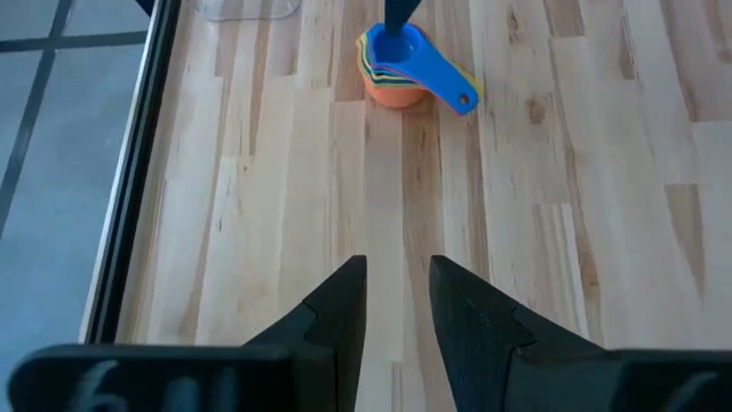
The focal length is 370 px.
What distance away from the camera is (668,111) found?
406 millimetres

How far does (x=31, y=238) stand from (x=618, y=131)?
75.26 inches

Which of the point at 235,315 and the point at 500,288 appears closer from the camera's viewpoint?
the point at 500,288

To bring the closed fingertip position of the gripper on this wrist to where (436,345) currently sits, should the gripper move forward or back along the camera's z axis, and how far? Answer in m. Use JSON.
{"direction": "forward", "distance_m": 0.257}

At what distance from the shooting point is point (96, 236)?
1394 millimetres

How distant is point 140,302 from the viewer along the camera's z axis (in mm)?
417

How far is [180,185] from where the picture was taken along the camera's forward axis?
17.87 inches

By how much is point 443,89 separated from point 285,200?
8.36 inches

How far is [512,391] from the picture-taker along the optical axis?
5.9cm

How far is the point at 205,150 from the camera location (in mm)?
465

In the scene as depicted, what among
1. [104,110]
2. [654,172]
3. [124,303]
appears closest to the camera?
[654,172]

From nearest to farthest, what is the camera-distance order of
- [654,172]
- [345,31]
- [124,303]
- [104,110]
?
[654,172] < [124,303] < [345,31] < [104,110]

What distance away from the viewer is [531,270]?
1.232ft

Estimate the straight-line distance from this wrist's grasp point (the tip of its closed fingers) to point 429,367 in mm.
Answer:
290

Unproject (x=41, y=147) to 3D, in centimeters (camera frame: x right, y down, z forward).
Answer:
(-138.8, -26.5, 155.6)

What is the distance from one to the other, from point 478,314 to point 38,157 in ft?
6.740

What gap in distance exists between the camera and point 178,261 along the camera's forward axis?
0.426m

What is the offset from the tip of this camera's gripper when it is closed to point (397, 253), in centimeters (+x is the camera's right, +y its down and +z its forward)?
(2.1, 2.8, 28.9)

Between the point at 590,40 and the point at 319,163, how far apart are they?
359mm

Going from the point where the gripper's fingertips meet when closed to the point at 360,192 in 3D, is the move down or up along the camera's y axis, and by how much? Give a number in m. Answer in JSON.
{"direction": "up", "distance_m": 0.038}

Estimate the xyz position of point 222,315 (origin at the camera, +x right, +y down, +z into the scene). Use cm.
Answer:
(-15.9, 11.5, 40.2)

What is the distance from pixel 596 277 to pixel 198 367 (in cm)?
41.4

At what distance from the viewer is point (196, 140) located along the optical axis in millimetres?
471

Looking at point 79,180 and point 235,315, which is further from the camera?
point 79,180

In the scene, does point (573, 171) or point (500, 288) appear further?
point (573, 171)

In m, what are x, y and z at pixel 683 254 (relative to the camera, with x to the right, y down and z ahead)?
(0.311, 0.045, 0.362)

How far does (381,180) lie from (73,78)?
189.0 cm
